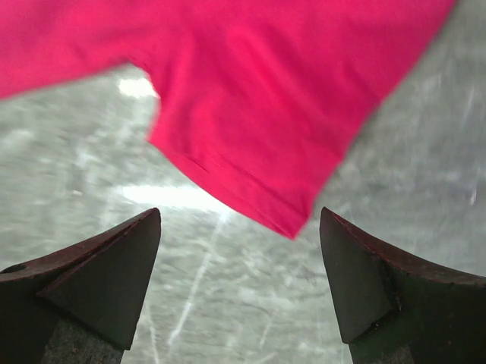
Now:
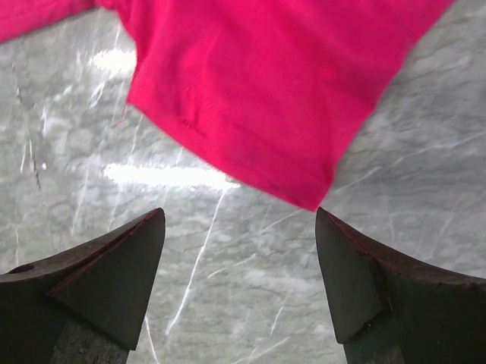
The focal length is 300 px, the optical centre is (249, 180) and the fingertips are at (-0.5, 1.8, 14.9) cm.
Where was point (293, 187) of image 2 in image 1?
[278, 218]
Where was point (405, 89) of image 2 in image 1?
[370, 143]
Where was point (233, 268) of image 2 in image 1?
[228, 287]
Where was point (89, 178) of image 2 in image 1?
[112, 204]
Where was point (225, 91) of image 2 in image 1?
[225, 138]
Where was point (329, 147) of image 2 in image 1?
[307, 186]
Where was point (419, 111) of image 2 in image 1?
[381, 160]
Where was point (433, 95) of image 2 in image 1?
[392, 148]
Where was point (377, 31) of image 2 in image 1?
[345, 97]
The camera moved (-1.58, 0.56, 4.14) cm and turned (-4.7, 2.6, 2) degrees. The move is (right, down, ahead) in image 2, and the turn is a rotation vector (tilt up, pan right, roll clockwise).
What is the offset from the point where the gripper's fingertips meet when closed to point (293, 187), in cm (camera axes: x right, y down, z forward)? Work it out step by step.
Match in image 1: (278, 218)
Lens distortion: small
Corrected for the turn = (278, 218) rotated by (4.7, -2.6, -2) degrees = (265, 192)
Disparity in x = 265 - 293 = -28 px
Pixels from centre = 265 - 249 = 16 px
Depth = (focal length * move right - pixels from centre * move ahead) / disparity = (300 * (-1.58) - 16 * 4.14) / (-28) = (-474 - 66.24) / (-28) = -540.24 / (-28) = 19.3 cm
Right of the camera = (x - centre x) * depth / focal length = (293 - 249) * 19.3 / 300 = 2.8 cm
Down from the camera = (y - centre y) * depth / focal length = (187 - 180) * 19.3 / 300 = 0.5 cm
From the fingertips = (right, down, depth) - fingertips = (2.8, 0.5, 19.3) - (-0.5, 1.8, 14.9) = (3.3, -1.3, 4.4) cm
Between the fingers? no
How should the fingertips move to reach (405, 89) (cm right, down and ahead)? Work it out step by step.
Match in image 1: (370, 143)
Lens distortion: small
Corrected for the turn = (370, 143) rotated by (4.7, -2.6, -2) degrees = (354, 115)
Disparity in x = 354 - 405 = -51 px
Pixels from centre = 354 - 249 = 105 px
Depth = (focal length * move right - pixels from centre * move ahead) / disparity = (300 * (-1.58) - 105 * 4.14) / (-51) = (-474 - 434.7) / (-51) = -908.7 / (-51) = 17.8 cm
Right of the camera ≈ 9.4 cm
Down from the camera ≈ -5.5 cm
From the fingertips = (right, down, depth) - fingertips = (9.4, -5.5, 17.8) - (-0.5, 1.8, 14.9) = (9.9, -7.3, 2.9) cm
Between the fingers? no
